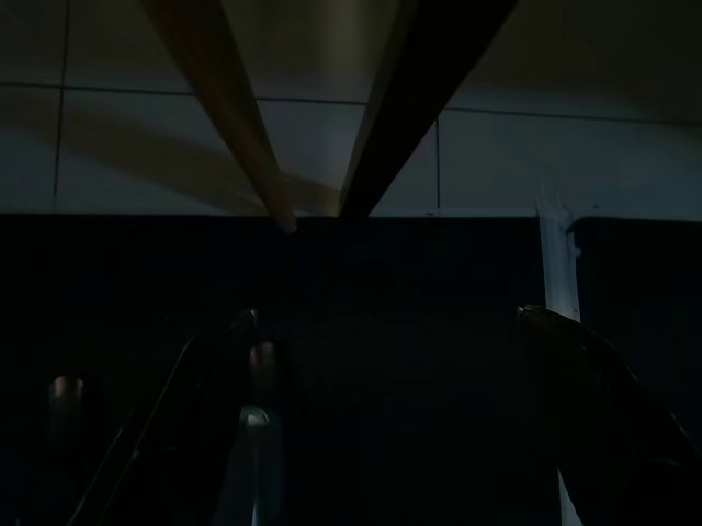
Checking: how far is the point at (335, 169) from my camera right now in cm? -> ~69 centimetres
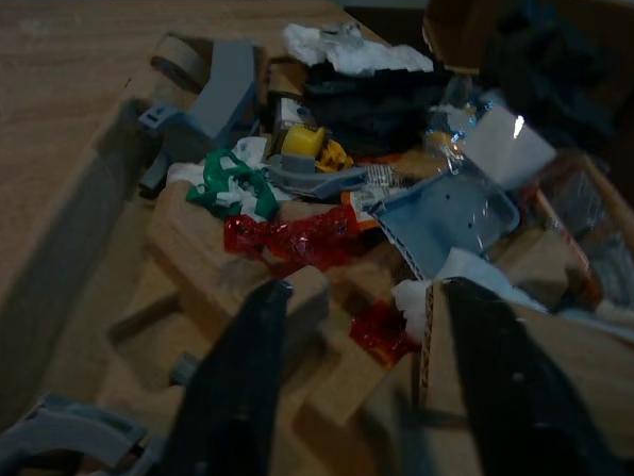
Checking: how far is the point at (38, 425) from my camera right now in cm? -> ~13 centimetres
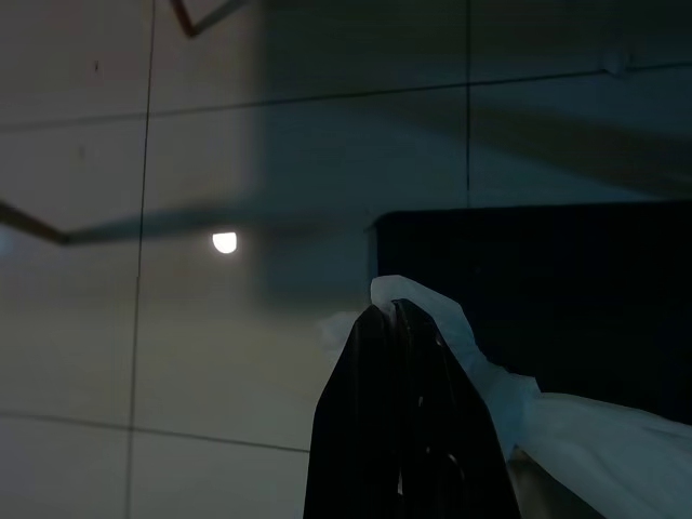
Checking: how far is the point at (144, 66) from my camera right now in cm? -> ~81 centimetres
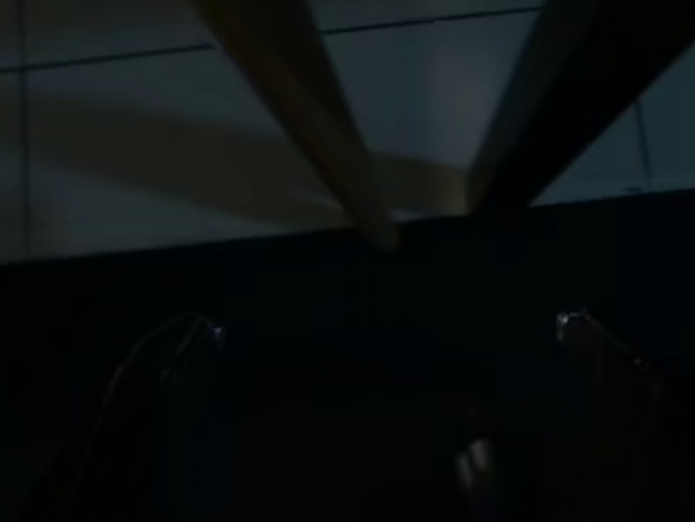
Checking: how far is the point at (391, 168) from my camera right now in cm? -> ~70 centimetres
